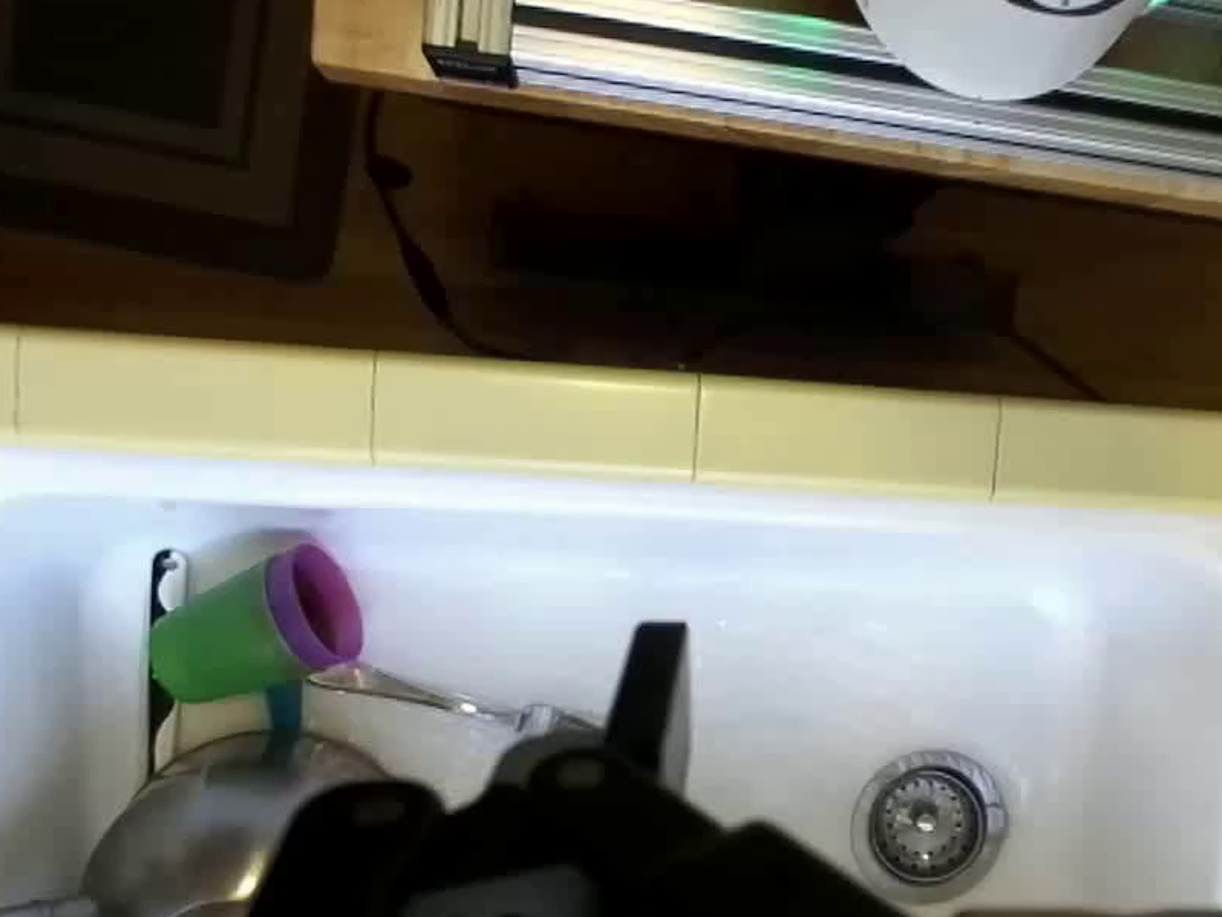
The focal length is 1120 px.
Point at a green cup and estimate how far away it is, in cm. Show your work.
Location: (219, 634)
Opposite edges: (228, 578), (275, 687)
Apparent size = √((275 − 228)² + (687 − 578)²) = 119 px
Real size ≈ 7.0 cm
Depth = focal length × real size ÷ apparent size = 1120 × 7.0 ÷ 119 = 65.9 cm
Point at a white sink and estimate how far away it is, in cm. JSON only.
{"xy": [1118, 666], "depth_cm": 76.6}
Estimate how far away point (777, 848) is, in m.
0.095
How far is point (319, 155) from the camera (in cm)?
146.7
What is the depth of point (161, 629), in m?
0.671
